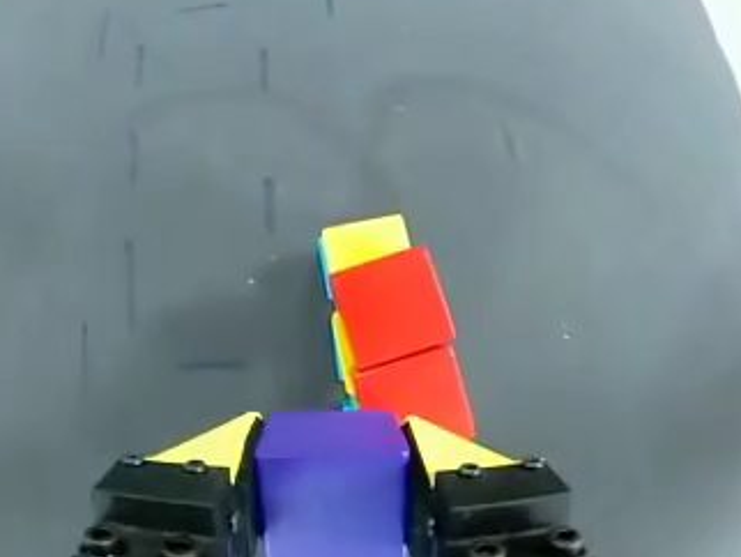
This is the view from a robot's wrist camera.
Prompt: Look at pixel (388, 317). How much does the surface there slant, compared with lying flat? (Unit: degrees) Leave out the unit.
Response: 3

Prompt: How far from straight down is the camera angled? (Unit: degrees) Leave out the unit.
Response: 8

